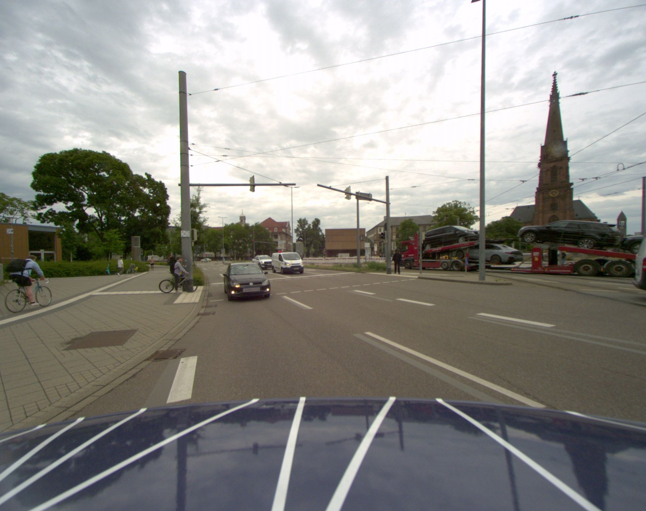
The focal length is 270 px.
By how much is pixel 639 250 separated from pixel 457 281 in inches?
274

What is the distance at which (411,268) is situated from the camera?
90.9ft

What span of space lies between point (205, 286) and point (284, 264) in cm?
829

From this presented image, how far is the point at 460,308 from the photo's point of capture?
27.0 ft

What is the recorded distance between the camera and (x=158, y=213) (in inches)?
1724

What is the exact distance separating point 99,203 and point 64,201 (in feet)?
40.6

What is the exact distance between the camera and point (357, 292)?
12.4 meters

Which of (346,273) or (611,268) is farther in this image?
(346,273)

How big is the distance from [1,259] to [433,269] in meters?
41.5

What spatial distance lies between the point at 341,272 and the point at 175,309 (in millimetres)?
17196

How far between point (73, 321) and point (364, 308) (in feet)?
27.6

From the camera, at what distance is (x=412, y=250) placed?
27670mm

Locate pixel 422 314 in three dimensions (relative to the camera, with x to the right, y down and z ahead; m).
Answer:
(2.70, 1.65, 7.50)

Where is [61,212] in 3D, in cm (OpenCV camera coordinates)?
(-4512, -731, 4252)

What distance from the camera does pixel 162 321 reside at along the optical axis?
7242 millimetres

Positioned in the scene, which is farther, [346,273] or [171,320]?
[346,273]

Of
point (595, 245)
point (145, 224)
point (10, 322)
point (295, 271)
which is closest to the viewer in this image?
point (10, 322)

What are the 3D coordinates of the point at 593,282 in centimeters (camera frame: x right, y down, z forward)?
(1332, 137, 1420)

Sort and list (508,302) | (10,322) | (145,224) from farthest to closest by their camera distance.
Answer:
(145,224) > (508,302) > (10,322)

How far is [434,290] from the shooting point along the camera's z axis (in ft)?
39.5

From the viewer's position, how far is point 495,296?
33.0 feet

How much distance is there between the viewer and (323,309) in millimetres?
8440
